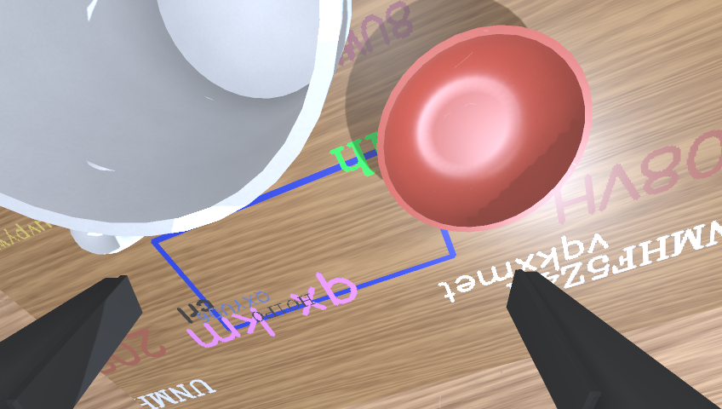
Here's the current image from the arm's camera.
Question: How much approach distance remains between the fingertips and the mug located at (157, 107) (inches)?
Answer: About 2 inches, forward only.

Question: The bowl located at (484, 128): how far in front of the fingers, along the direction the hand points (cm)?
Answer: 10 centimetres along the approach axis.

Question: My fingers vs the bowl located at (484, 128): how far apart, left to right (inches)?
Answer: Probably 3 inches to the right.

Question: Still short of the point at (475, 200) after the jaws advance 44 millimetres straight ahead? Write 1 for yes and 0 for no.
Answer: 1

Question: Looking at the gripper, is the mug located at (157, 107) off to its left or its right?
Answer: Left, no doubt.

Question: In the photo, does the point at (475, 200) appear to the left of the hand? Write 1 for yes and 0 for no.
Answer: 0

